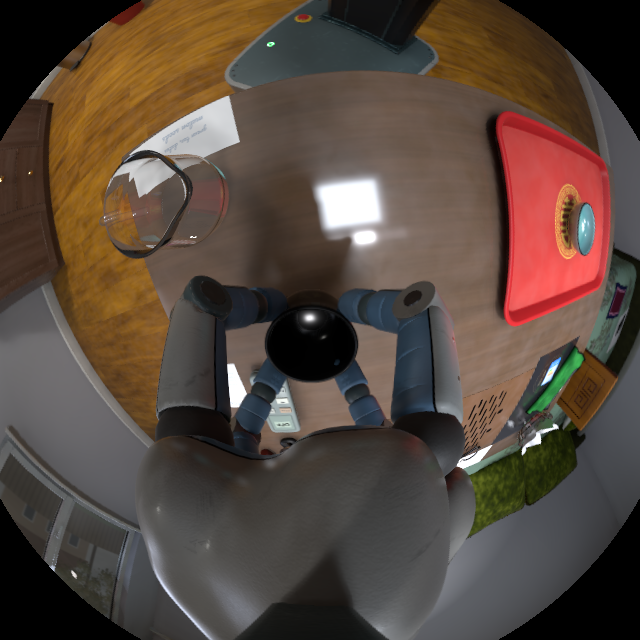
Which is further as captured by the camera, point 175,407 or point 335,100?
point 335,100

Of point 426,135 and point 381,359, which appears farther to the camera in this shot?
point 381,359

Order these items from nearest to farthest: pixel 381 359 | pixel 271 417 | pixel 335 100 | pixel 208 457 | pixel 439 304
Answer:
pixel 208 457 → pixel 439 304 → pixel 335 100 → pixel 381 359 → pixel 271 417

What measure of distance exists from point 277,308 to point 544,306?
1.217 ft

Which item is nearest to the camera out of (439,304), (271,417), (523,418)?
(439,304)

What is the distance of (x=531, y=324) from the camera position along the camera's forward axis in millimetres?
237

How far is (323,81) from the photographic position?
11.2 cm

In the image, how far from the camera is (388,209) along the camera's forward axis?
0.17m

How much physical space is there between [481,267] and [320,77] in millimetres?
254

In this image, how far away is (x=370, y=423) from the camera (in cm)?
13.0

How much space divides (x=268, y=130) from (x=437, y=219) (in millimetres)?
174

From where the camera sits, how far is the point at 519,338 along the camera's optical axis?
0.815 feet

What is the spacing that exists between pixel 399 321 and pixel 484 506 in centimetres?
168.9

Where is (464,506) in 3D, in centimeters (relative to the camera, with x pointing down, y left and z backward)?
(5.0, -3.9, -3.5)

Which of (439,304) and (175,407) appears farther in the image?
(439,304)

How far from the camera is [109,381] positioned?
1148 mm

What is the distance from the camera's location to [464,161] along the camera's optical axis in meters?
0.14

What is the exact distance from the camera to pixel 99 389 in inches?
43.61

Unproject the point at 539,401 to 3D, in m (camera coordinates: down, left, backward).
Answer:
(0.207, -0.558, -0.333)

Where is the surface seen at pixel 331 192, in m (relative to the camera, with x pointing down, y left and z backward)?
(-0.109, -0.010, -0.166)

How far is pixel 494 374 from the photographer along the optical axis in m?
0.28

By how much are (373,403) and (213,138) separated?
25.6cm

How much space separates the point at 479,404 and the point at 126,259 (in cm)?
138.0
